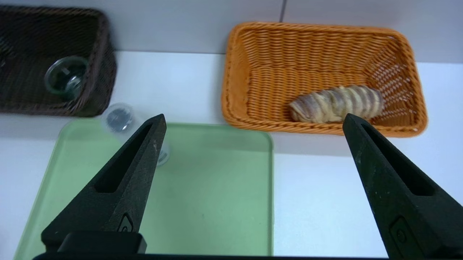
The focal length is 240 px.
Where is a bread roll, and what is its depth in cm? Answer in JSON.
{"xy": [336, 103], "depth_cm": 37.3}
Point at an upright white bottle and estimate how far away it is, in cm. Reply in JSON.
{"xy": [119, 119], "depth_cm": 27.1}
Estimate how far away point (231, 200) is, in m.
0.38
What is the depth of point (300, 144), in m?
0.41
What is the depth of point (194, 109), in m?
0.45
